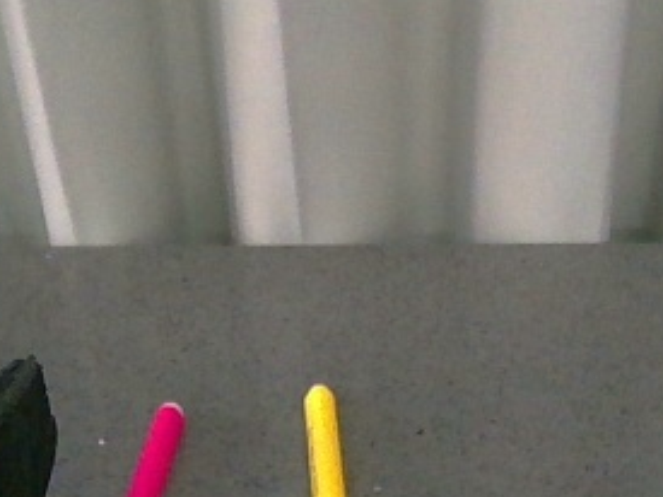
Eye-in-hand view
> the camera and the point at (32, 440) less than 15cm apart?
yes
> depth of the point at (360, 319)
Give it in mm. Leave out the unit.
586
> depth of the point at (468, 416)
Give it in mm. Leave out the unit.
511
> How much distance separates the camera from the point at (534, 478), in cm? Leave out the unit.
47.2
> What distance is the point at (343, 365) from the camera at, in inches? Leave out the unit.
21.6
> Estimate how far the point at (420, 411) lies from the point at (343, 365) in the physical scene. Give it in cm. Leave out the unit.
5.6
